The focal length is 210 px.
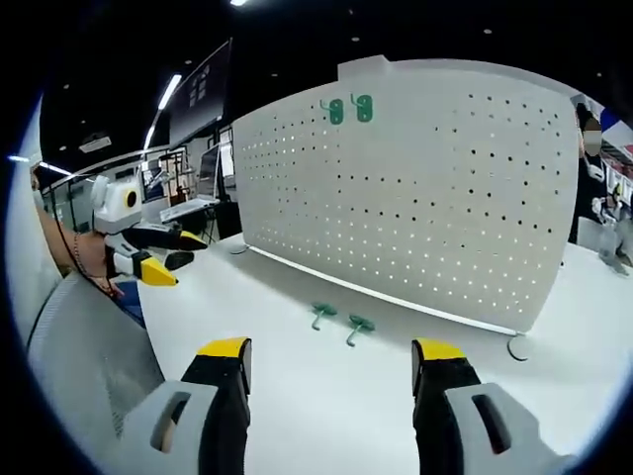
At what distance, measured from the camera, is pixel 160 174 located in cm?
334.1

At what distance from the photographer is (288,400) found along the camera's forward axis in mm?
183

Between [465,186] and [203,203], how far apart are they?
36.08 inches

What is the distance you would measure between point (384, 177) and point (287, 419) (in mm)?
333

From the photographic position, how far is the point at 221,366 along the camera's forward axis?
6.8 cm

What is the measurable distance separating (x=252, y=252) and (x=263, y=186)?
19.9 centimetres

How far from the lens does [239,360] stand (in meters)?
0.07

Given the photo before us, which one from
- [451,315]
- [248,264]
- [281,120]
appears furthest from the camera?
[248,264]

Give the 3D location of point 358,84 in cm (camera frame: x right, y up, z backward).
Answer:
(4.6, 24.3, -25.0)

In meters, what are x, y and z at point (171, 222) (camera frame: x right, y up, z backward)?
(-0.595, 0.081, -0.631)

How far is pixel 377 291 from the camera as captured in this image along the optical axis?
1.184ft

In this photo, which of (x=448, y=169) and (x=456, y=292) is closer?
(x=448, y=169)

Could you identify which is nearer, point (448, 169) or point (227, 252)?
point (448, 169)

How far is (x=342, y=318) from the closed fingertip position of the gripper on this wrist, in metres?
0.20

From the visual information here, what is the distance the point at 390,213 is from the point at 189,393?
1.003 ft

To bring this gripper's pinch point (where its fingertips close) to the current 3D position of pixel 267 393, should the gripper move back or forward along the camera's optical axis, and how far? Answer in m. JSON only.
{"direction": "forward", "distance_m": 0.062}

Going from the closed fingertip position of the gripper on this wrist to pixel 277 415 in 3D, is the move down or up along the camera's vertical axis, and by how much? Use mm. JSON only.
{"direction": "down", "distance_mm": 128}

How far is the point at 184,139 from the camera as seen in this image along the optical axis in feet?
2.30

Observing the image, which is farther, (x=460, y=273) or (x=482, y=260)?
(x=460, y=273)

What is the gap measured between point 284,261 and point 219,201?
1.604 ft

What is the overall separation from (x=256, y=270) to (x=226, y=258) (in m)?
0.13

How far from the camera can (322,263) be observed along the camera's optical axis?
0.42 metres

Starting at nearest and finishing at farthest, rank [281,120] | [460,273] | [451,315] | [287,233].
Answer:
[460,273] < [451,315] < [281,120] < [287,233]

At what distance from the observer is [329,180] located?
34.5cm

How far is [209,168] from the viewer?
82.1cm

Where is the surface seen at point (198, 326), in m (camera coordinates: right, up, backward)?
(-0.219, -0.139, -0.284)

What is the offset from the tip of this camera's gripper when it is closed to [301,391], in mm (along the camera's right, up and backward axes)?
(-42, -115, -68)
